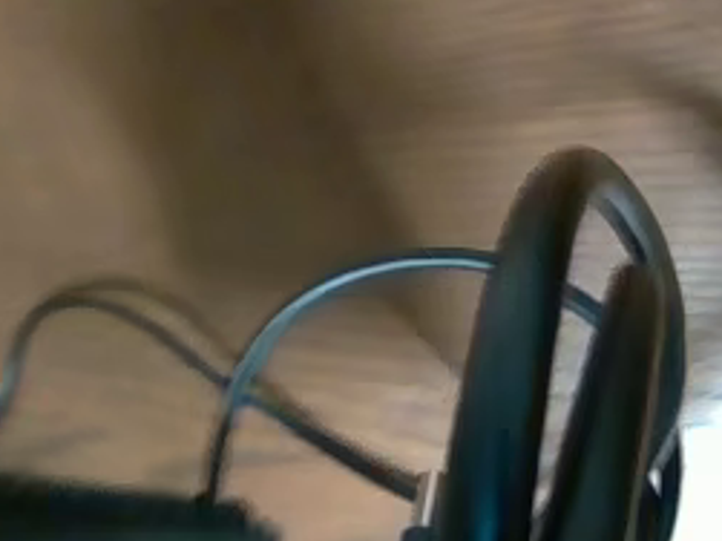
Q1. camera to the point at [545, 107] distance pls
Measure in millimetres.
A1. Approximately 249 mm.

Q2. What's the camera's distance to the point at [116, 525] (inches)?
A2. I'd say 8.1 in.

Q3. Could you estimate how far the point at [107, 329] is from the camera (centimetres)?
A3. Estimated at 36.5 cm.

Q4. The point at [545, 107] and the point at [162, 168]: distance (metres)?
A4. ~0.144 m

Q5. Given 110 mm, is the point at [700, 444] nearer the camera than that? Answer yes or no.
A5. No

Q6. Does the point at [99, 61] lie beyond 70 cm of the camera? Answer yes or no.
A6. No

